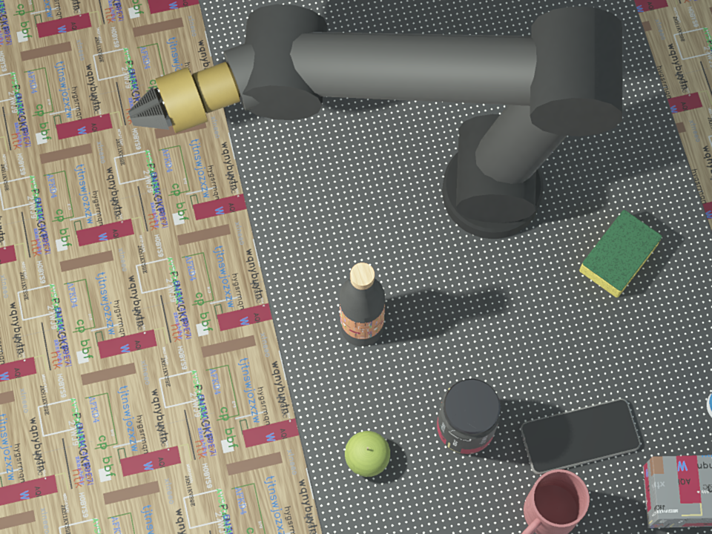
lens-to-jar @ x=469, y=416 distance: 6 feet
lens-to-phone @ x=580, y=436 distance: 7 feet
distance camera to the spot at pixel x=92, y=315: 9 feet
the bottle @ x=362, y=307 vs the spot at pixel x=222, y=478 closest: The bottle @ x=362, y=307
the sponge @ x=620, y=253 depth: 7 feet
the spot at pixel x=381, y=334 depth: 7 feet
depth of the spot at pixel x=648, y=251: 7 feet
